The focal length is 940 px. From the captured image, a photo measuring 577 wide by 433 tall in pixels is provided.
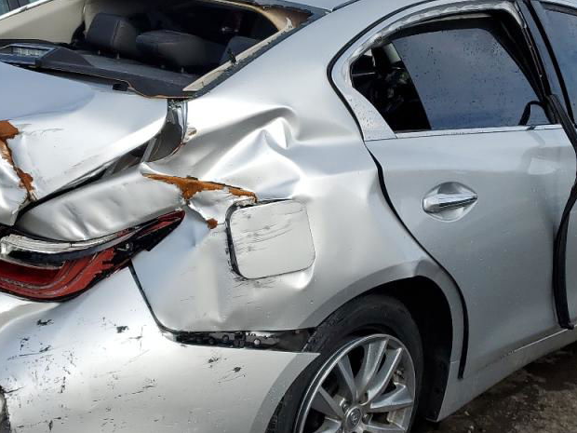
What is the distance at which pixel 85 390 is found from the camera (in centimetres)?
205

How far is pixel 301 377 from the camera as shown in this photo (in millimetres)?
2409

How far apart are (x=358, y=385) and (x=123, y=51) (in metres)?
1.41

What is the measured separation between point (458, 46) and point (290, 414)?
135cm

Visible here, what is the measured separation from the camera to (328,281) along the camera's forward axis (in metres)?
2.36

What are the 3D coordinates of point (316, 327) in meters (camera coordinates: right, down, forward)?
(0.07, 0.28, 2.39)

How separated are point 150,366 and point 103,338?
0.13 metres

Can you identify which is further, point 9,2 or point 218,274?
point 9,2

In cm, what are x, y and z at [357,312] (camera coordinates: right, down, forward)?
(18, 25, 250)

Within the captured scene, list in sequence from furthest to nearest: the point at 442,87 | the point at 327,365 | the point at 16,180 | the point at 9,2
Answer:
1. the point at 9,2
2. the point at 442,87
3. the point at 327,365
4. the point at 16,180

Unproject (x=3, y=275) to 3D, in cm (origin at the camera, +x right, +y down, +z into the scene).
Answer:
(-63, 13, 208)

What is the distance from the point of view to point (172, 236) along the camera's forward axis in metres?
2.15

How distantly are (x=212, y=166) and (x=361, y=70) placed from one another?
71 centimetres

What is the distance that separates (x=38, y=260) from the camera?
6.78ft

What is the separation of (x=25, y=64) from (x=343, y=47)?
96 cm

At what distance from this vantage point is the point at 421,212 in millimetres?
2623

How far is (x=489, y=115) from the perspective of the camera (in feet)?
9.93

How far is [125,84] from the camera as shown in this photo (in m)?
2.44

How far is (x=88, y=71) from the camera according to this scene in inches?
103

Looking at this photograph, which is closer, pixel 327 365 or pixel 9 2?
pixel 327 365

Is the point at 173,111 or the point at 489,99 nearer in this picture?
the point at 173,111

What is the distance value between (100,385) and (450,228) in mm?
1143

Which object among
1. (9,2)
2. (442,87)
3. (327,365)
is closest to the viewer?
(327,365)
